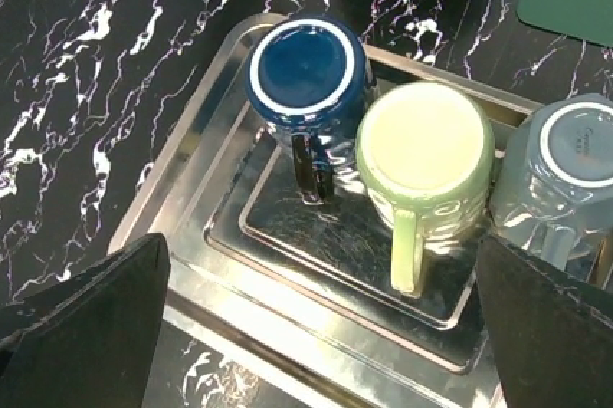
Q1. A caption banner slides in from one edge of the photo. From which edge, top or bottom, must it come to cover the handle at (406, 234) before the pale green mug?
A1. bottom

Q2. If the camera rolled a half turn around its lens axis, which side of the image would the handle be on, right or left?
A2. left

